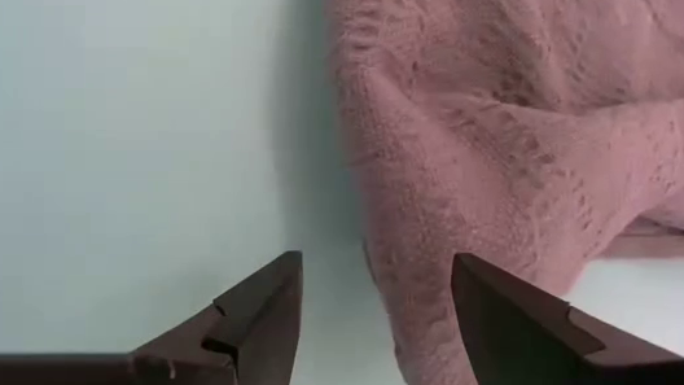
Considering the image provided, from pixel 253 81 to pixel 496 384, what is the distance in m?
0.125

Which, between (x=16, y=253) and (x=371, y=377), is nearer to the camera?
(x=16, y=253)

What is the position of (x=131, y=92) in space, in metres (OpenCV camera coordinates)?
(-0.070, -0.033, 0.136)

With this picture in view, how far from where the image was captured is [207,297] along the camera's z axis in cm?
14.3

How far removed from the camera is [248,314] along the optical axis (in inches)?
2.71

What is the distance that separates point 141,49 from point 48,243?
0.069m

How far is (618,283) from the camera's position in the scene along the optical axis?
0.239 metres

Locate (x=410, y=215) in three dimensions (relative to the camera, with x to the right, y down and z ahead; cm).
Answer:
(2.2, 0.8, 13.5)

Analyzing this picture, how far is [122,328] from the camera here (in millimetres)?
132

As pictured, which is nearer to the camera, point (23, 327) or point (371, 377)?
point (23, 327)

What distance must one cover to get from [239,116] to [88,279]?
0.240ft

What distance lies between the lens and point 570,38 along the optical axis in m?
0.208

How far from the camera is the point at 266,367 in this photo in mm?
71

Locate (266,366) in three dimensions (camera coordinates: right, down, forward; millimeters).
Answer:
(-13, 30, 71)

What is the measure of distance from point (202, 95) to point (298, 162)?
0.042 metres

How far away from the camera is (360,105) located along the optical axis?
140mm

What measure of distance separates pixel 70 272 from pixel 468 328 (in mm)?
117

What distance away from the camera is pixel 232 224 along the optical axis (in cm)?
14.8

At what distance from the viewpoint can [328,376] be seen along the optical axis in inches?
6.28

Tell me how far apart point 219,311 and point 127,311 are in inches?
3.22
